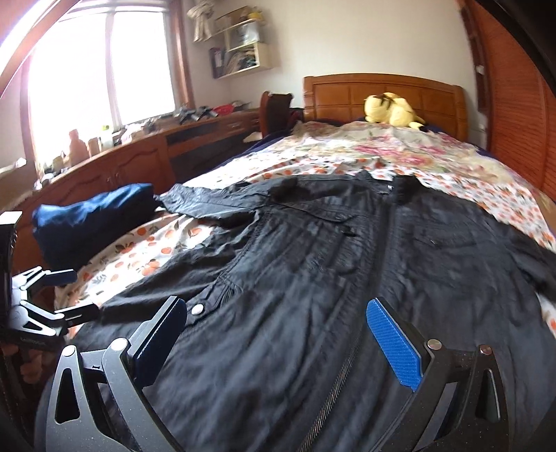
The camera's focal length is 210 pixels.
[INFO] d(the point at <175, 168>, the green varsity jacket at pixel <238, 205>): not in this picture
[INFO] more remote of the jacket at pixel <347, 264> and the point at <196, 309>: the jacket at pixel <347, 264>
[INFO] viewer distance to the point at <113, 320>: 0.18 m
